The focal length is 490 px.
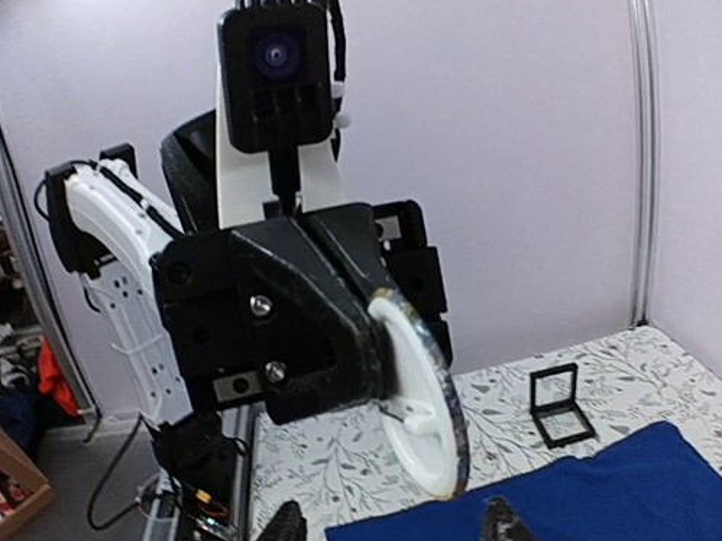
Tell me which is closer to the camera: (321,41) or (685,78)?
(321,41)

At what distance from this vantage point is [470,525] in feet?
1.610

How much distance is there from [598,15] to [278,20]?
715mm

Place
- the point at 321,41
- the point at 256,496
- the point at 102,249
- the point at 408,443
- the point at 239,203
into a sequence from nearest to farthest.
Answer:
the point at 408,443 → the point at 321,41 → the point at 239,203 → the point at 102,249 → the point at 256,496

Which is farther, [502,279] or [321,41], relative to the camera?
[502,279]

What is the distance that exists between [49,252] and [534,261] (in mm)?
788

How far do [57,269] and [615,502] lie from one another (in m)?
0.847

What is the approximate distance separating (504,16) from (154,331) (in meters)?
0.626

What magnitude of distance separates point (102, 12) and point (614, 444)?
2.974ft

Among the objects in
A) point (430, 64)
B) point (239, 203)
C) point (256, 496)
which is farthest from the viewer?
point (430, 64)

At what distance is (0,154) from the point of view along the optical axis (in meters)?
0.596

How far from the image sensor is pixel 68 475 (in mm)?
651

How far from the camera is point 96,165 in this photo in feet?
1.327

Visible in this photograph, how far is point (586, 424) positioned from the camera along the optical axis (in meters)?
0.596

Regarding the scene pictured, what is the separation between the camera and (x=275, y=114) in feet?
0.506

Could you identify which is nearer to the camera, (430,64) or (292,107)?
(292,107)

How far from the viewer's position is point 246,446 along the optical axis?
0.677 m

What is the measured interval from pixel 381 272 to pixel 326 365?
5.0 cm

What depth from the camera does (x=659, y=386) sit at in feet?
2.077

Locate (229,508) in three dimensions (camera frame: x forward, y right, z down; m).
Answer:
(0.555, -0.167, 0.296)

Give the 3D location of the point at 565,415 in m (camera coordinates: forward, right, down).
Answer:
(0.626, 0.282, 0.203)

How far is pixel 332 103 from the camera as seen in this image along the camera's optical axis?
15.9 cm

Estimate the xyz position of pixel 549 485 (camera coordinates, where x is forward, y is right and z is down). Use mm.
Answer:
(520, 221, 257)
